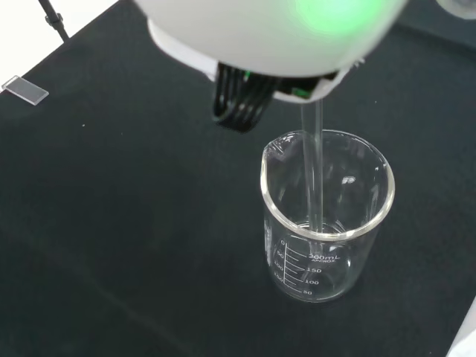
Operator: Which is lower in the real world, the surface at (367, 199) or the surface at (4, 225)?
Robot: The surface at (4, 225)
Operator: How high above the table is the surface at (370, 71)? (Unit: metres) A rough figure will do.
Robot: 0.00 m
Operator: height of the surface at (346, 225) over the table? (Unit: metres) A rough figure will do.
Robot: 0.03 m
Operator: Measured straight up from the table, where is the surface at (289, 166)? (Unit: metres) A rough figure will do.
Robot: 0.08 m
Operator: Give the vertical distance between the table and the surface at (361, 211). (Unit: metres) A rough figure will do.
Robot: 0.06 m
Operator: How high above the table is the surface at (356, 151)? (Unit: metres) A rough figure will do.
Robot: 0.09 m
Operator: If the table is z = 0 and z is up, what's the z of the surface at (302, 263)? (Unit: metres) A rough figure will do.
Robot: 0.06 m
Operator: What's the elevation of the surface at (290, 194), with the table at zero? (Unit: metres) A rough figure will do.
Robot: 0.06 m
